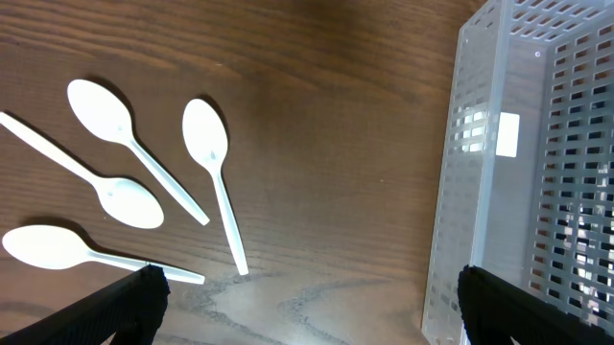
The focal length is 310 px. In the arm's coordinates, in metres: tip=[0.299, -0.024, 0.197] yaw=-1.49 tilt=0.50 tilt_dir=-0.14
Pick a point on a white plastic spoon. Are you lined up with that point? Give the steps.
White plastic spoon: pixel (101, 111)
Going straight down, the gripper lands at: (282, 214)
Offset right in the picture ≈ -0.166 m
Offset up in the picture ≈ 0.094 m
Picture right, in the arm's axes = (cos(yaw), sin(yaw)) = (cos(-1.49), sin(-1.49)) = (0.081, -0.997)
Picture up, in the arm's axes = (-sin(yaw), cos(yaw)) = (0.997, 0.081)
Move = offset right × picture right + offset up × picture up = -0.166 × (0.081, -0.997) + 0.094 × (0.997, 0.081) = (0.080, 0.173) m
Target = tip + move = (0.299, -0.024) + (0.080, 0.173) = (0.379, 0.149) m
Length of the move = √(0.080² + 0.173²) = 0.191 m
Lined up (within 0.02 m)? 0.191 ≥ 0.02, so no
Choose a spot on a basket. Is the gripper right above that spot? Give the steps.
Basket: pixel (525, 220)
Going straight down, the gripper lands at: (282, 214)
Offset right in the picture ≈ 0.254 m
Offset up in the picture ≈ -0.008 m
Picture right, in the arm's axes = (cos(yaw), sin(yaw)) = (cos(-1.49), sin(-1.49)) = (0.081, -0.997)
Picture up, in the arm's axes = (-sin(yaw), cos(yaw)) = (0.997, 0.081)
Move = offset right × picture right + offset up × picture up = 0.254 × (0.081, -0.997) + (-0.008) × (0.997, 0.081) = (0.013, -0.254) m
Target = tip + move = (0.299, -0.024) + (0.013, -0.254) = (0.312, -0.278) m
Length of the move = √(0.013² + (-0.254)²) = 0.254 m
Lined up (within 0.02 m)? 0.254 ≥ 0.02, so no
